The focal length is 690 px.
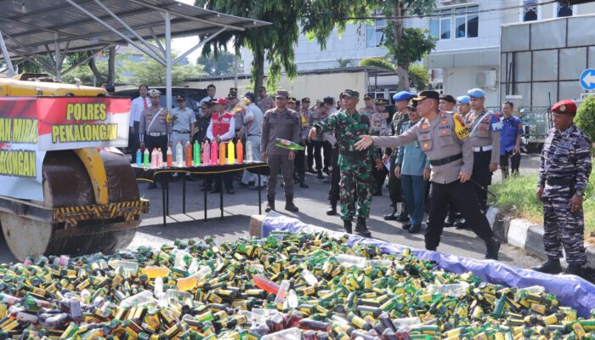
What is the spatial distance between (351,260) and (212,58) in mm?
17609

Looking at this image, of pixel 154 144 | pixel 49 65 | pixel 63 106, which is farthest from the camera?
pixel 49 65

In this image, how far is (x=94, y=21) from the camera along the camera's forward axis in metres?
16.4

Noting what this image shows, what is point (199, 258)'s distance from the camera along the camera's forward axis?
237 inches

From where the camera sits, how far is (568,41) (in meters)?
23.4

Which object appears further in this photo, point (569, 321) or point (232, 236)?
point (232, 236)

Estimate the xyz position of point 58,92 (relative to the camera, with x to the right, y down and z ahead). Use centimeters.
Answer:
(-261, -85, 749)

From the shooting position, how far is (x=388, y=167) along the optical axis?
457 inches

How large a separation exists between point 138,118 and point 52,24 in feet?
13.5

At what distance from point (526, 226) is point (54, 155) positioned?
573cm

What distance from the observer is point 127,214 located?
7.68 m

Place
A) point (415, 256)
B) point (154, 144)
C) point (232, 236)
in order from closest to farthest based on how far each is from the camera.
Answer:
point (415, 256), point (232, 236), point (154, 144)

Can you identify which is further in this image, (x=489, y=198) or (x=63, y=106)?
(x=489, y=198)

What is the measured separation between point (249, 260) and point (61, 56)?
49.4 feet

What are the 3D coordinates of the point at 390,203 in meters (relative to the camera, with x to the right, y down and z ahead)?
(1.66, 0.60, 12.22)

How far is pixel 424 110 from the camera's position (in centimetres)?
748

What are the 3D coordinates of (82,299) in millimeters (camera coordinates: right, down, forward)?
(-1508, 907, 4797)

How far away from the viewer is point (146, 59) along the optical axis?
57.9 meters

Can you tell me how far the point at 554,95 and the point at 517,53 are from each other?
6.58 ft

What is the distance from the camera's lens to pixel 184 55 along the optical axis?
48.9 ft

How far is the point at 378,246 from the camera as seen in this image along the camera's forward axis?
6.26 meters

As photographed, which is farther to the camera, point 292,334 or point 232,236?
point 232,236

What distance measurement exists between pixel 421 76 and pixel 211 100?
25059 mm
